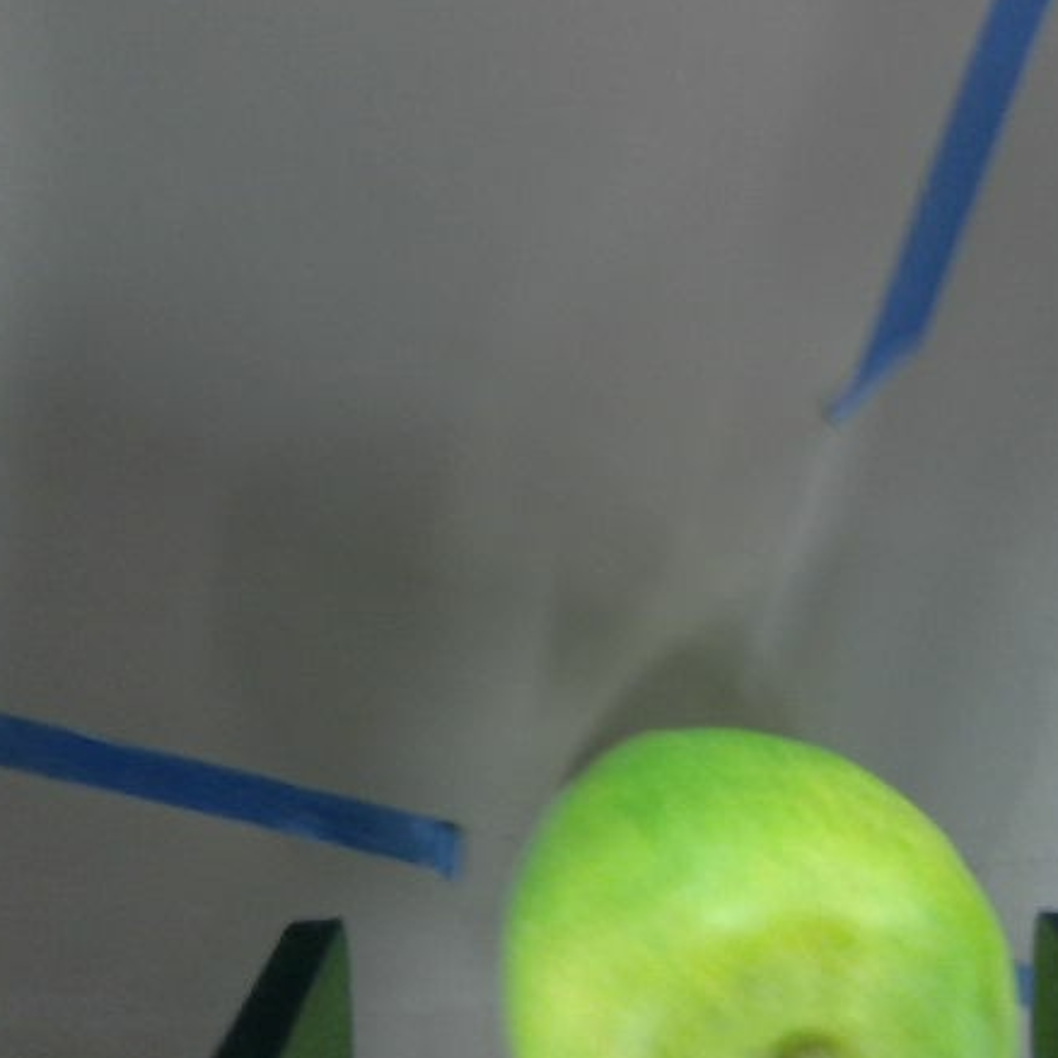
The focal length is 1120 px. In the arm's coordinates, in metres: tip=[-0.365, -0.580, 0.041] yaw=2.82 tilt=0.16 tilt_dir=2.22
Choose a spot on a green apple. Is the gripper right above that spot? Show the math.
Green apple: at (757, 923)
Spot straight below the gripper: (682, 940)
Error right in the image ≈ 0.010 m
Error up in the image ≈ 0.002 m
Image right, in the arm's axes = (cos(yaw), sin(yaw)) = (cos(2.82), sin(2.82)) = (-0.949, 0.316)
Image up, in the arm's axes = (-sin(yaw), cos(yaw)) = (-0.316, -0.949)
Move = error right × image right + error up × image up = 0.010 × (-0.949, 0.316) + 0.002 × (-0.316, -0.949) = (-0.010, 0.001) m
Goal = tip + move = (-0.365, -0.580) + (-0.010, 0.001) = (-0.375, -0.579) m
Distance to move = √((-0.010)² + 0.001²) = 0.010 m
Lined up (within 0.02 m)? 0.010 < 0.02, so yes
